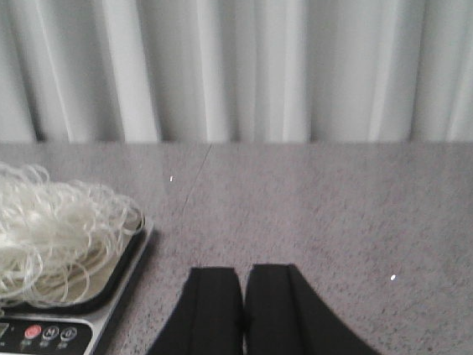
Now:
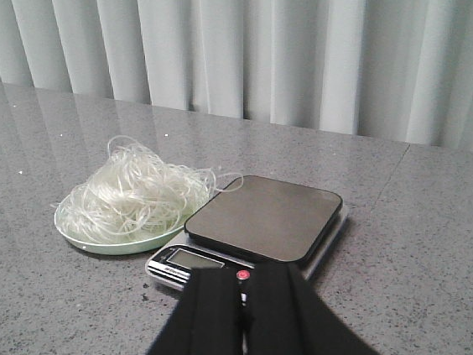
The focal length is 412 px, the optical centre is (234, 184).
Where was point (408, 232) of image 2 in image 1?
[215, 231]
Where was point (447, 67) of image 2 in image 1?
[227, 68]
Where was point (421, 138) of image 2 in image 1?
[220, 137]
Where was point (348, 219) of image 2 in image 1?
[156, 232]
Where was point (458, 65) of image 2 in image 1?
[236, 65]
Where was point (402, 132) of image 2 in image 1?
[203, 133]
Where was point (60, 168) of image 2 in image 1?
out of view
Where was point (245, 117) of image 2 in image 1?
[40, 139]
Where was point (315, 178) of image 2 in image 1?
[122, 194]
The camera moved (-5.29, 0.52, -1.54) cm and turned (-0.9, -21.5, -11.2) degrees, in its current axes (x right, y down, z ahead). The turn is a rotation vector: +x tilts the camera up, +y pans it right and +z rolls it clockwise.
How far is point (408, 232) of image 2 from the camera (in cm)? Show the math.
Match in image 1: (215, 231)
Lens distortion: small
Corrected for the turn = (215, 231) rotated by (0.9, 21.5, 11.2) degrees = (365, 238)
Parallax in x = 365 − 408 = -43 px
Pixels from centre = 365 − 234 = 131 px
Depth = (focal length × move right − pixels from centre × move ahead) ÷ parallax = (412 × (-5.29) − 131 × (-1.54)) ÷ (-43) = (-2179.48 − (-201.74)) ÷ (-43) = -1977.74 ÷ (-43) = 46.0 cm
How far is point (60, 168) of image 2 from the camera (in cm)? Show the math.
Match in image 1: out of view, so can't triangulate
Depth by eye ≈ 66.3 cm
